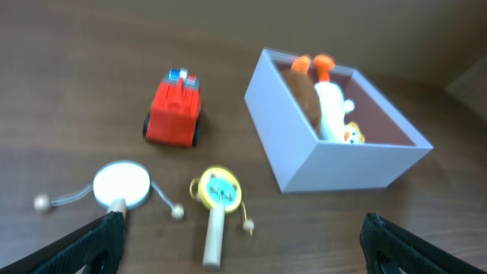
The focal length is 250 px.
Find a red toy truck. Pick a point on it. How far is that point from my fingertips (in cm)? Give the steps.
Where the fingertips would meet: at (241, 225), depth ≈ 9.5 cm
Red toy truck: at (171, 125), depth ≈ 26.5 cm
Forward = object depth - fingertip depth = 26.5 - 9.5 = 17.0 cm
Right of the fingertips ≈ -7.7 cm
Down from the fingertips ≈ -4.7 cm
Distance = √(forward² + right² + down²) = √(17.0² + (-7.7)² + (-4.7)²) = 19.2 cm
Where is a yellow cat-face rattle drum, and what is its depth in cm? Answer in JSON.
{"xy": [218, 195], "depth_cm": 25.5}
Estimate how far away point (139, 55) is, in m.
0.426
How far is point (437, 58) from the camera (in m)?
0.795
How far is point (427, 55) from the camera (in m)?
0.780
